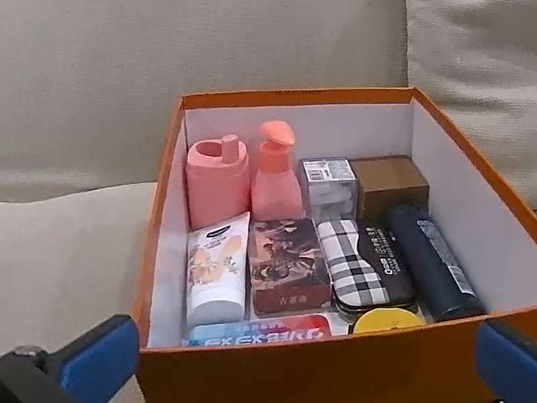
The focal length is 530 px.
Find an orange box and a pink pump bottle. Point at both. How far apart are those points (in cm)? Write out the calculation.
Orange box: pixel (409, 390), depth ≈ 21.6 cm
Pink pump bottle: pixel (276, 193), depth ≈ 43.5 cm
Gap across the image ≈ 11.4 cm
Depth gap = 43.5 - 21.6 = 21.9 cm
Total distance = √(gap across the image² + depth gap²) = √(11.4² + 21.9²) = 24.7 cm
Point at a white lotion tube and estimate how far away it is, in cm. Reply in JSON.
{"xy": [214, 279], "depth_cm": 36.3}
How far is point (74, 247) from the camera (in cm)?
44.4
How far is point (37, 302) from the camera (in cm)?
37.7
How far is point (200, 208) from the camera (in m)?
0.431
